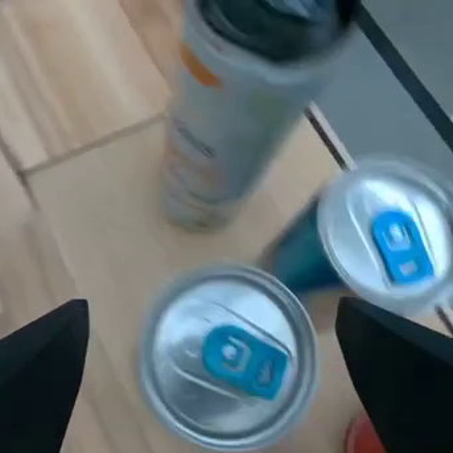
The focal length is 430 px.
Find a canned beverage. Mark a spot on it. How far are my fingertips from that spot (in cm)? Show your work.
Where the fingertips would meet: pixel (219, 313), depth ≈ 10.9 cm
Canned beverage: pixel (229, 354), depth ≈ 11.9 cm
Ahead = object depth - fingertip depth = 11.9 - 10.9 = 1.0 cm
Right of the fingertips ≈ 0.4 cm
Down from the fingertips ≈ 1.3 cm
Distance = sqrt(ahead^2 + right^2 + down^2) = sqrt(1.0^2 + 0.4^2 + 1.3^2) = 1.7 cm
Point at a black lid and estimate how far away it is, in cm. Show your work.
Location: (288, 31)
Opposite edges: (215, 31), (344, 31)
Apparent size = 344 - 215 = 129 px
True size ≈ 4.1 cm
Depth = focal length * true size / apparent size = 430 * 4.1 / 129 = 13.7 cm
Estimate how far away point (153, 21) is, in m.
0.375
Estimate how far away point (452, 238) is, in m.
0.139
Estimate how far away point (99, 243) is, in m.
0.266
